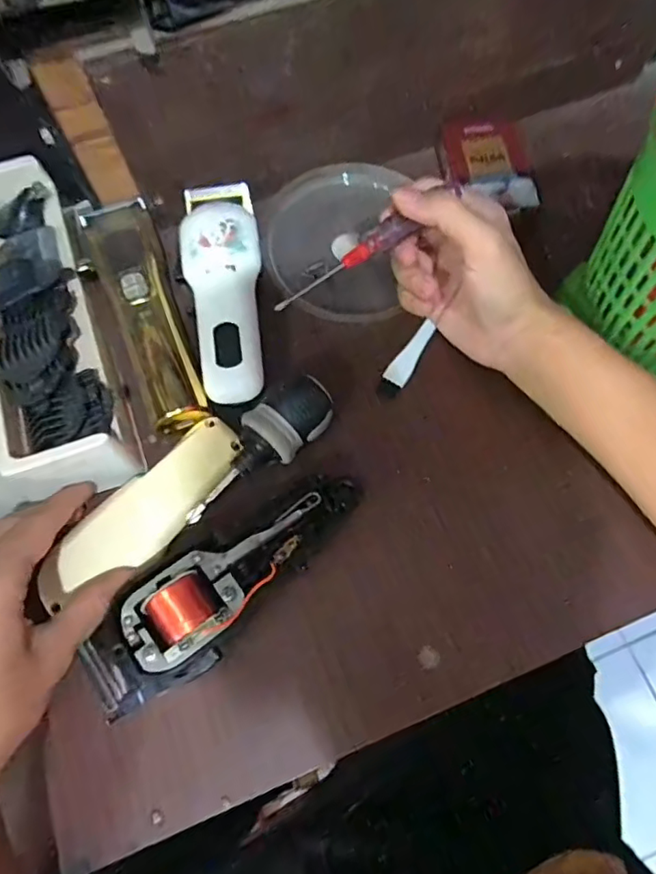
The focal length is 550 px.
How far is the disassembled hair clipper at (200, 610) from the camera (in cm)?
29.7
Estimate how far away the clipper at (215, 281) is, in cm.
36.4
